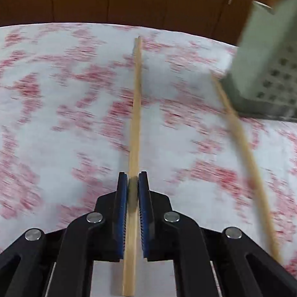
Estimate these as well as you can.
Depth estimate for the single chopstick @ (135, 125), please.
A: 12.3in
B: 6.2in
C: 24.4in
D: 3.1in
B
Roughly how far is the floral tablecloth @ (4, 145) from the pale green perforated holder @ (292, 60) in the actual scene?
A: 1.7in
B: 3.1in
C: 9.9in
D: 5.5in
C
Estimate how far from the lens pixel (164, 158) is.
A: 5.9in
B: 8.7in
A
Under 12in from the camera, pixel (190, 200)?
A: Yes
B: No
A
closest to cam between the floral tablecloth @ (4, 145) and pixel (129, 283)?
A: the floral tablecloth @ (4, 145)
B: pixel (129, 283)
B
